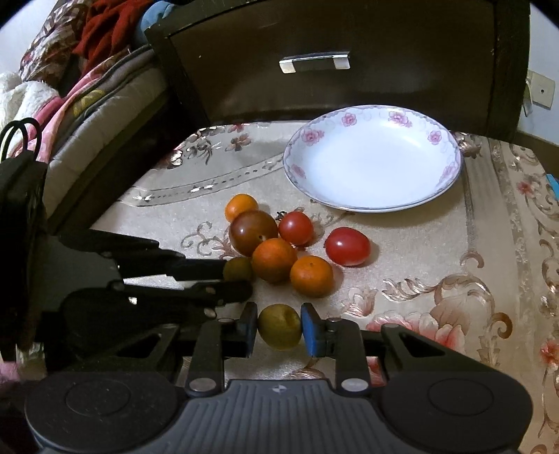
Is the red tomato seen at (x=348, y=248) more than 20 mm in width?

Yep

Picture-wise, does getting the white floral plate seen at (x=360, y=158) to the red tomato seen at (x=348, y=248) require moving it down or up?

down

